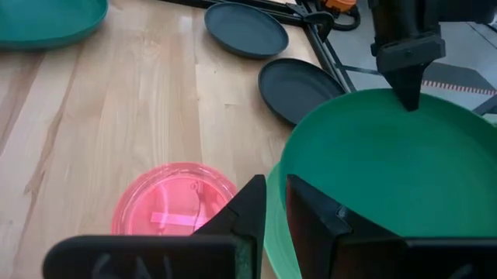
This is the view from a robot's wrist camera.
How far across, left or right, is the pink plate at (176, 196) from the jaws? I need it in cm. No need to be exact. 10 cm left
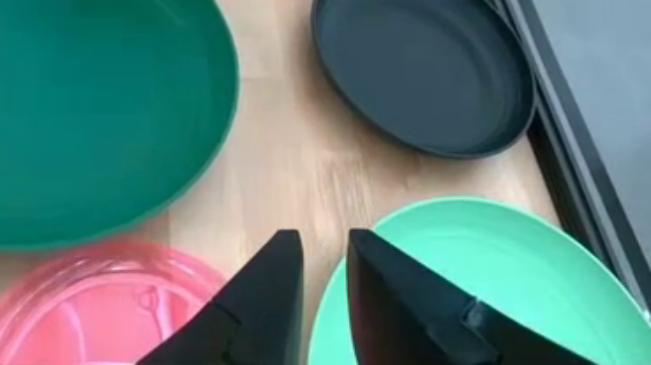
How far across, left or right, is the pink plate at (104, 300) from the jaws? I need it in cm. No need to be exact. 10 cm left
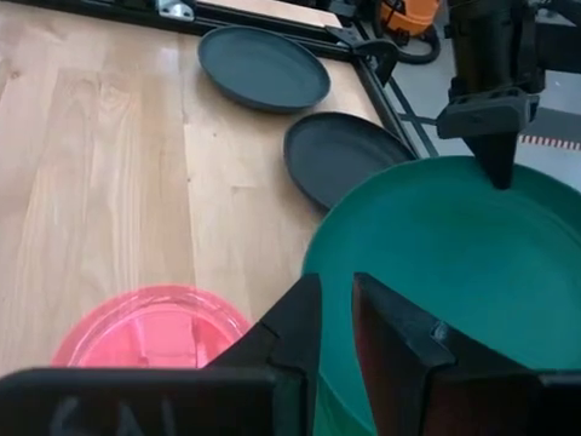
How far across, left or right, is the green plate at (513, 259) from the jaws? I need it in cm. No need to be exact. 17 cm right
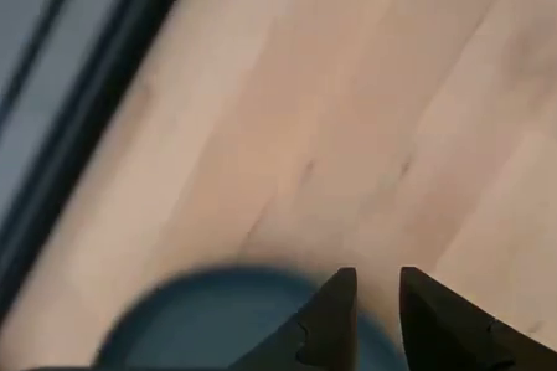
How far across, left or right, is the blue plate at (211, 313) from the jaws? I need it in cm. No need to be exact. 8 cm left
